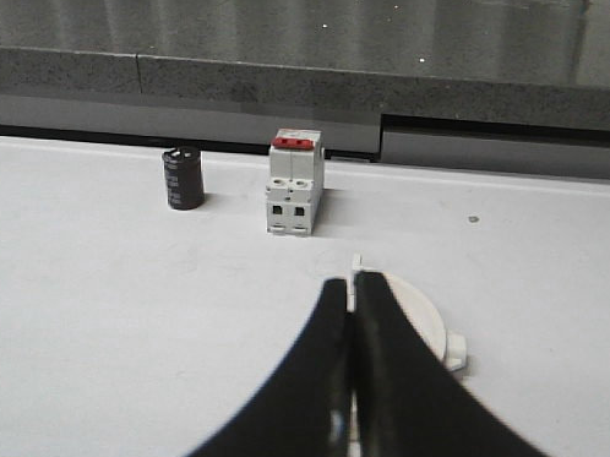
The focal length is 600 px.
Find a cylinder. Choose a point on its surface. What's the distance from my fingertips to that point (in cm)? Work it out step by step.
Where the fingertips would meet: pixel (365, 322), depth ≈ 11.7 cm
Cylinder: pixel (183, 179), depth ≈ 49.8 cm
Ahead = object depth - fingertip depth = 49.8 - 11.7 = 38.1 cm
Right of the fingertips ≈ -14.1 cm
Down from the fingertips ≈ -1.4 cm
Straight-line distance = √(ahead² + right² + down²) = √(38.1² + (-14.1)² + (-1.4)²) = 40.6 cm
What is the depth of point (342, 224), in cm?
50.0
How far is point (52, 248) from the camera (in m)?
0.455
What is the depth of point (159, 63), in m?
0.571
